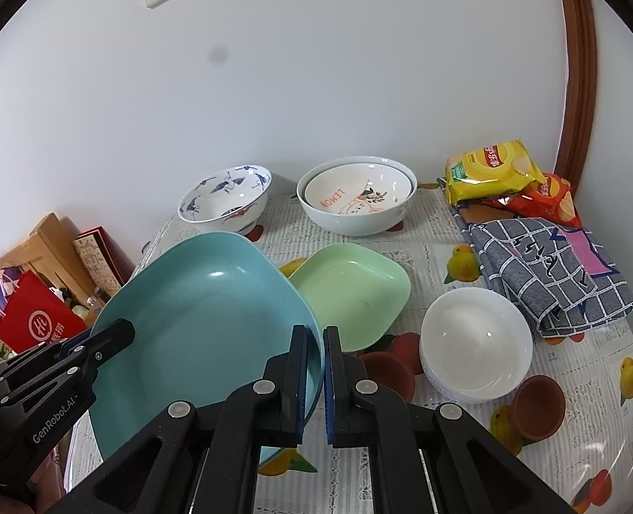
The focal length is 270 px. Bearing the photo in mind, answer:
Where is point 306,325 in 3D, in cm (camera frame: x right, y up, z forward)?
(-0.5, -3.2, 12.5)

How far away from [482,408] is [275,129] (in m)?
0.544

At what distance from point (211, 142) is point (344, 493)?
0.603 m

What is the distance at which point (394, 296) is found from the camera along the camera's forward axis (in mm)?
334

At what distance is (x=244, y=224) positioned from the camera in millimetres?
436

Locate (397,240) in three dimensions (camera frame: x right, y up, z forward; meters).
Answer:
(0.124, 0.026, 0.404)

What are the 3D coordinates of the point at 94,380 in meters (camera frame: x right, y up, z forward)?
(-0.127, -0.069, 0.104)

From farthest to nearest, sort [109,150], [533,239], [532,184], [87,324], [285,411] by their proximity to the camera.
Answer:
[87,324] > [109,150] > [532,184] > [533,239] > [285,411]

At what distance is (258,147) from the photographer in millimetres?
502

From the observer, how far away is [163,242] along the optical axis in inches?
20.26

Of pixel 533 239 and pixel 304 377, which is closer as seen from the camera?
pixel 304 377

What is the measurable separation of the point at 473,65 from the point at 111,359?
2.105ft

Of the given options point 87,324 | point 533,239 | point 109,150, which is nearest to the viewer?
point 533,239

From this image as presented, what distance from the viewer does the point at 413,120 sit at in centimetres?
44.7

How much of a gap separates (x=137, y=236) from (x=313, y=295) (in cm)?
60.4

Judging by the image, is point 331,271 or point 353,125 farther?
point 353,125

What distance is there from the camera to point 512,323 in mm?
224

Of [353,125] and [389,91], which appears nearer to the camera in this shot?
[389,91]

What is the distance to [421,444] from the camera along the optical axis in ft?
0.194

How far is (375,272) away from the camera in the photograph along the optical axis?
366 mm

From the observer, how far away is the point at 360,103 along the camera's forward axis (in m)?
0.438

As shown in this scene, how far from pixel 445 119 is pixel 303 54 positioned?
291mm

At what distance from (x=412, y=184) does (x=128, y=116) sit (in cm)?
60.7
